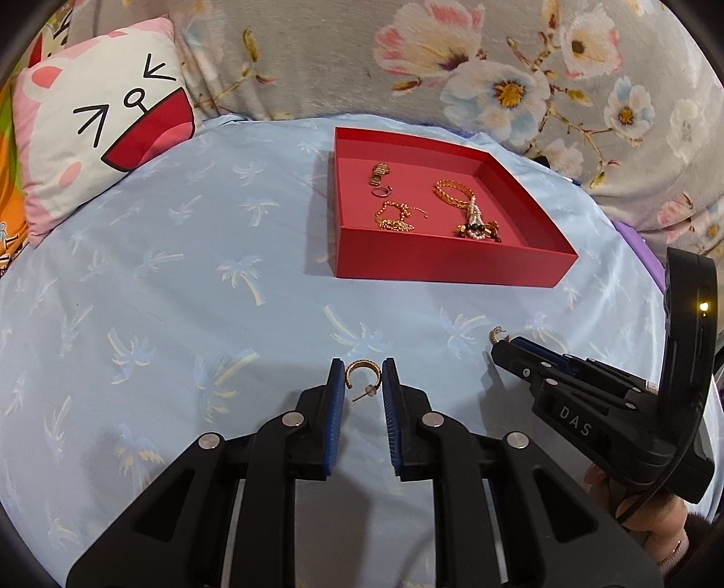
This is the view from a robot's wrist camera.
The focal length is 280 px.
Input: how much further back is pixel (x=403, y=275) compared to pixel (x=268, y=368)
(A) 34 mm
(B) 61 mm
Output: (B)
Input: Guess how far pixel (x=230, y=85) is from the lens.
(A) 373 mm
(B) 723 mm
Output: (A)
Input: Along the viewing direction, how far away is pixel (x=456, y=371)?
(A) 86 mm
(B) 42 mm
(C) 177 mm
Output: (C)
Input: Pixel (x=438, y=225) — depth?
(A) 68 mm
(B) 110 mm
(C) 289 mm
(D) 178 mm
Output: (C)
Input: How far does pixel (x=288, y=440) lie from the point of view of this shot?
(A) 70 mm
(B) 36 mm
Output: (A)
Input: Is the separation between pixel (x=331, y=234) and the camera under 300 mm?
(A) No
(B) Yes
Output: (B)
